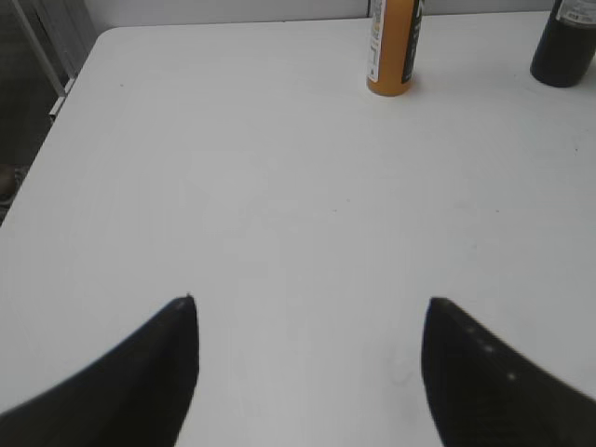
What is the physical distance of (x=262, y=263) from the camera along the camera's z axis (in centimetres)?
38.3

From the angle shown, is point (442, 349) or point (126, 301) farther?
point (126, 301)

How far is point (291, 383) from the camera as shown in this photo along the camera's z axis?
317 mm

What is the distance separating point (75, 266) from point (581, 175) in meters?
0.47

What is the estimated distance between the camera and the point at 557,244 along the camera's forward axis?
0.39 m

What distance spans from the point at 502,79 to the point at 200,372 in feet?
1.53

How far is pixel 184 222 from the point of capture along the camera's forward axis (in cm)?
41.5

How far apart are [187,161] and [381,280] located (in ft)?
0.76

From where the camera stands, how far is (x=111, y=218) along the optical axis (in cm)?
42.1

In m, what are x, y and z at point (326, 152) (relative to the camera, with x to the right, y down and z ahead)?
(0.029, -0.058, 0.471)

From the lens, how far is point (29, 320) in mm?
356

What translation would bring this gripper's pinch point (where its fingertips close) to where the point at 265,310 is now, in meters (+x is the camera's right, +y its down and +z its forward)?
(-0.027, 0.047, 0.233)

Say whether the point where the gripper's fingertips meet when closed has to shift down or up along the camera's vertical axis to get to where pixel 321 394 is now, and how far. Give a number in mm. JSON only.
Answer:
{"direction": "down", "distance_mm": 94}

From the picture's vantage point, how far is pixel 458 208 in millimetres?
416

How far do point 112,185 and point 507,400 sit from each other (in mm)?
434

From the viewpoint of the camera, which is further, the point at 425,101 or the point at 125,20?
the point at 125,20

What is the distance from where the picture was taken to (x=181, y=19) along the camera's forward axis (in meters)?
0.65

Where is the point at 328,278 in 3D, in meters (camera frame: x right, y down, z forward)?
(0.024, 0.057, 0.370)

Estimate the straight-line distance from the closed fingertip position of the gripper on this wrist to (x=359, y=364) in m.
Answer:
0.22

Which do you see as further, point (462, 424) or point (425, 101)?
point (425, 101)

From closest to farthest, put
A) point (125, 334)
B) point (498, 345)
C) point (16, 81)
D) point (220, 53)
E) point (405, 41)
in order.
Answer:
point (498, 345)
point (125, 334)
point (405, 41)
point (220, 53)
point (16, 81)

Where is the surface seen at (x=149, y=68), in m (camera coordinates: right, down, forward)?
(-0.188, -0.176, 0.582)

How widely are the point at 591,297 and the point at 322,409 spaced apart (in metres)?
0.22

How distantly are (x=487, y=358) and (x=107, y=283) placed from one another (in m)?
0.35

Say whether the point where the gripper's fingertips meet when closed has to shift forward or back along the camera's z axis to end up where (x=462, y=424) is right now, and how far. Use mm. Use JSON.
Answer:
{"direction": "back", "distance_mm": 26}

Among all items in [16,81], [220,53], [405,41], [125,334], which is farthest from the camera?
[16,81]

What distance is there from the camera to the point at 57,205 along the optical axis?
433mm
